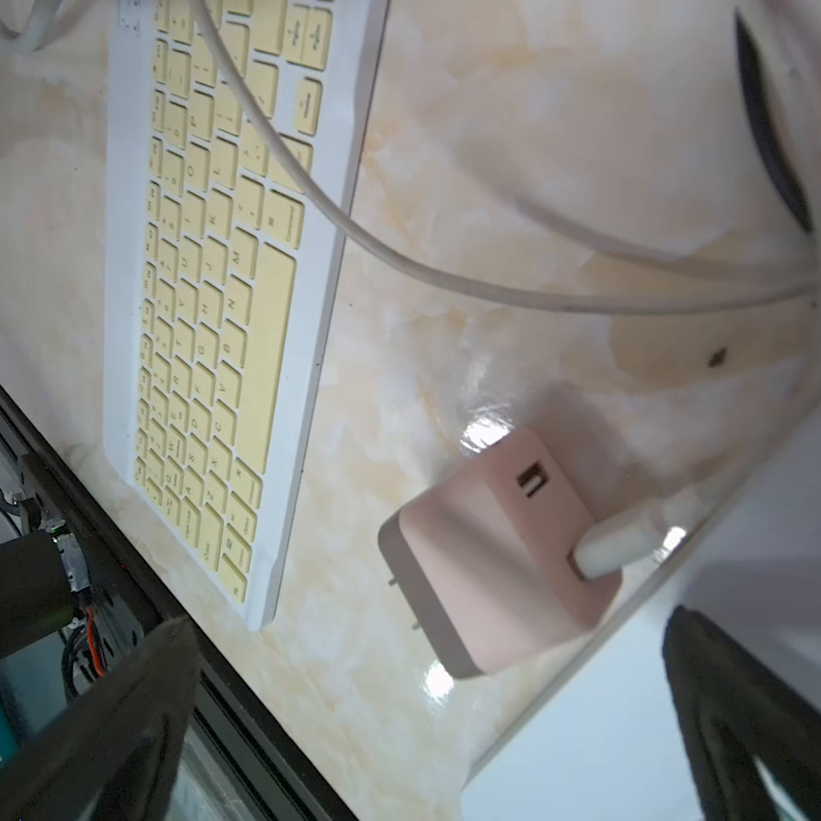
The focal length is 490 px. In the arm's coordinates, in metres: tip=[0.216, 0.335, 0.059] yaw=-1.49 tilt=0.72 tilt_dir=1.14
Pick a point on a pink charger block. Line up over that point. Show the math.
Pink charger block: at (479, 541)
Spot straight below the gripper: (483, 598)
Offset right in the picture ≈ -0.001 m
Offset up in the picture ≈ 0.012 m
Picture right, in the arm's axes = (cos(yaw), sin(yaw)) = (cos(-1.49), sin(-1.49)) = (0.081, -0.997)
Picture up, in the arm's axes = (-sin(yaw), cos(yaw)) = (0.997, 0.081)
Move = offset right × picture right + offset up × picture up = -0.001 × (0.081, -0.997) + 0.012 × (0.997, 0.081) = (0.012, 0.002) m
New position = tip + move = (0.216, 0.335) + (0.012, 0.002) = (0.228, 0.337) m
Length of the move = √(0.012² + 0.002²) = 0.012 m
Lined up before the move (within 0.02 m)? 0.012 < 0.02, so yes
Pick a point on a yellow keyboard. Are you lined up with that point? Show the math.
Yellow keyboard: at (223, 254)
Spot straight below the gripper: (483, 598)
Offset right in the picture ≈ -0.126 m
Offset up in the picture ≈ 0.078 m
Picture right, in the arm's axes = (cos(yaw), sin(yaw)) = (cos(-1.49), sin(-1.49)) = (0.081, -0.997)
Picture up, in the arm's axes = (-sin(yaw), cos(yaw)) = (0.997, 0.081)
Move = offset right × picture right + offset up × picture up = -0.126 × (0.081, -0.997) + 0.078 × (0.997, 0.081) = (0.068, 0.132) m
New position = tip + move = (0.216, 0.335) + (0.068, 0.132) = (0.284, 0.467) m
Length of the move = √(0.068² + 0.132²) = 0.148 m
Lined up (within 0.02 m)? 0.148 ≥ 0.02, so no
